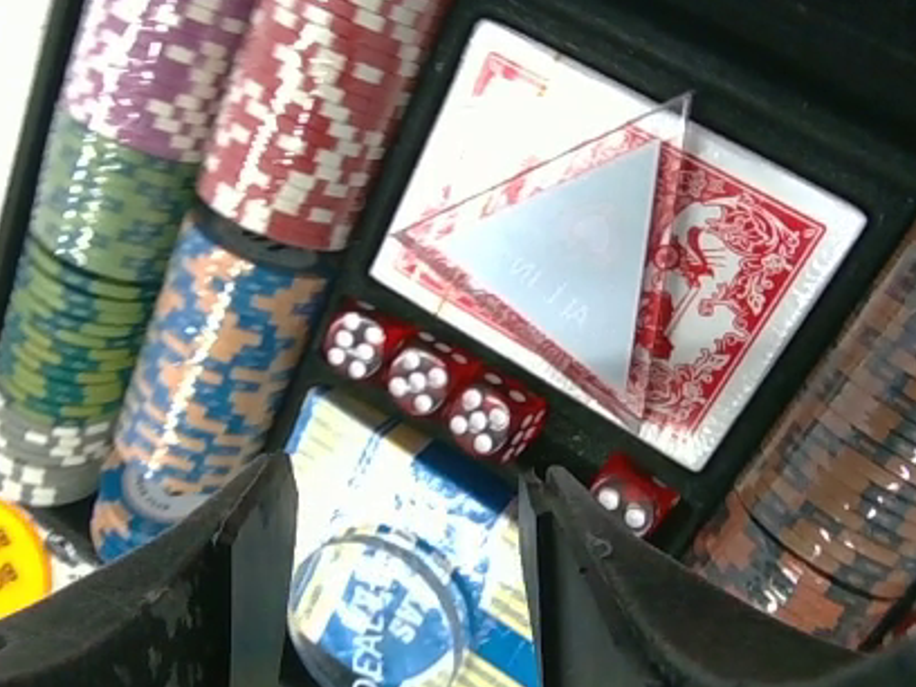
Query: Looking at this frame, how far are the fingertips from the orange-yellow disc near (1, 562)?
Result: 24.4 cm
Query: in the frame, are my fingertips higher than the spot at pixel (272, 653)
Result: yes
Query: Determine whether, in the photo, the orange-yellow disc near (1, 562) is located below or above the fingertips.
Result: below
